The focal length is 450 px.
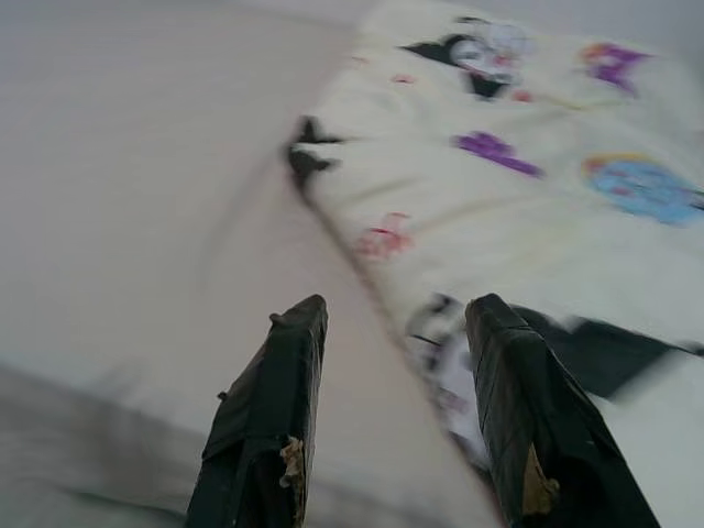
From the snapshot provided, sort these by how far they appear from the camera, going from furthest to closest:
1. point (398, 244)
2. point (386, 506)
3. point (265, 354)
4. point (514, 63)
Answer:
point (514, 63) → point (398, 244) → point (386, 506) → point (265, 354)

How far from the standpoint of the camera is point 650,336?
0.305m

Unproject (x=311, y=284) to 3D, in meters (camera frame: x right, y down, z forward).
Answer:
(-0.040, 0.026, 0.458)

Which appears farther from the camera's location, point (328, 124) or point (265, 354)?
point (328, 124)

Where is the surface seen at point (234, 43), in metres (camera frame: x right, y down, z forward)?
(-0.220, -0.407, 0.846)

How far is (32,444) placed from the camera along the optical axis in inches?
13.83

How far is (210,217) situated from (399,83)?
34.3 centimetres

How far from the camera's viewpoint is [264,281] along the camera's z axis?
45.9cm

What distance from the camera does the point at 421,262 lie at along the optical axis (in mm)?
392

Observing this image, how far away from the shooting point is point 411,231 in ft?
1.336

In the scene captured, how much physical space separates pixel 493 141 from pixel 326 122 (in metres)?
0.220

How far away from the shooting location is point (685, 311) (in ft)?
1.042

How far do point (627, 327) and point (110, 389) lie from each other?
1.339 feet

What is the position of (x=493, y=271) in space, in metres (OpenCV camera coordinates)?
(0.116, 0.010, 0.367)

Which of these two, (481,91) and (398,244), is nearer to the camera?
(398,244)

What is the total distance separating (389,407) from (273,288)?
16.5 cm

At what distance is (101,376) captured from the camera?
15.13 inches

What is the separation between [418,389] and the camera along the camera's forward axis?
1.260 feet

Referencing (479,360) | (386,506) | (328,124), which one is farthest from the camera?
(328,124)

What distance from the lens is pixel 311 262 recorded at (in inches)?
18.85

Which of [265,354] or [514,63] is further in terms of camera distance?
[514,63]

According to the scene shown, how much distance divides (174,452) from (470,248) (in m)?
0.293

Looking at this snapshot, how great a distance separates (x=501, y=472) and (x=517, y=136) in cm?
59.5
